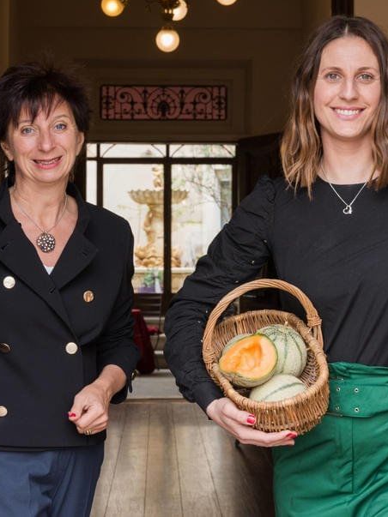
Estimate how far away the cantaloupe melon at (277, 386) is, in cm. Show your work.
Edge pixels: (249, 399), (301, 380)
True size ≈ 10.2 cm
Size in the image = √((301 - 249)² + (399 - 380)²) = 55 px
Focal length ≈ 930 px
Distance from the camera = focal length × true size / size in the image = 930 × 10.2 / 55 = 172.5 cm
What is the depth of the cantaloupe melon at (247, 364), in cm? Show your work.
Edge pixels: (218, 360), (277, 360)
True size ≈ 11.1 cm
Size in the image = 277 - 218 = 59 px
Distance from the camera = focal length × true size / size in the image = 930 × 11.1 / 59 = 175.0 cm
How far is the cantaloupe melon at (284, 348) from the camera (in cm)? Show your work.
Edge pixels: (274, 324), (298, 377)
True size ≈ 11.3 cm
Size in the image = √((298 - 274)² + (377 - 324)²) = 58 px
Distance from the camera = focal length × true size / size in the image = 930 × 11.3 / 58 = 181.2 cm
